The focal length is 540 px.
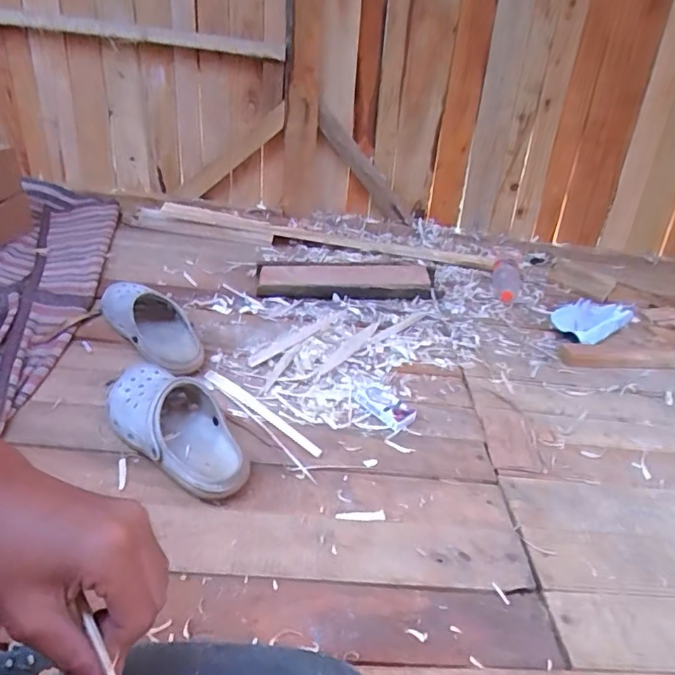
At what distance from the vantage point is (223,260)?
4.233 ft

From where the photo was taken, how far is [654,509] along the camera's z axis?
2.564 ft

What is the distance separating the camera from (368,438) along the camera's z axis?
0.833 meters

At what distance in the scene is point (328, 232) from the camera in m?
1.465

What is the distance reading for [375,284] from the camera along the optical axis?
3.965 feet

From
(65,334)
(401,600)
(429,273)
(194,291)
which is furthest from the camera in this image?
(429,273)

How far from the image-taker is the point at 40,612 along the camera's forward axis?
0.861 ft

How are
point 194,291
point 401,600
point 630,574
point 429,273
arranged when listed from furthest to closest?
point 429,273, point 194,291, point 630,574, point 401,600

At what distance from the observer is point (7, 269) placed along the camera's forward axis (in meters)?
1.083

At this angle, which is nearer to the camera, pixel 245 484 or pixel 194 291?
pixel 245 484

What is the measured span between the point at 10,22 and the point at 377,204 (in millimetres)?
1005

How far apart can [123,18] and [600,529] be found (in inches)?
57.16

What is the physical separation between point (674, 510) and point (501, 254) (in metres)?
0.921

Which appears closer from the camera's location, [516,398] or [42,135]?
[516,398]

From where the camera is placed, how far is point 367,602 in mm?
608

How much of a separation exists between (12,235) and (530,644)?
4.209ft

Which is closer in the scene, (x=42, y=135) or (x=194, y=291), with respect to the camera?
(x=194, y=291)

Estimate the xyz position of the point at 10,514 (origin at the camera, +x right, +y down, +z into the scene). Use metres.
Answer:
(-0.164, 0.089, 0.269)

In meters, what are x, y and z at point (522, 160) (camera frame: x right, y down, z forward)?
(0.521, -0.499, 1.511)

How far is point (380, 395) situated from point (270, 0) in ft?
3.448

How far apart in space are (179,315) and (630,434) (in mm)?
826

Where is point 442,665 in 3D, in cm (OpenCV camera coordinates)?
(11.0, 34.3, 56.1)

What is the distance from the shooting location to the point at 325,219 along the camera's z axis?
1497 mm
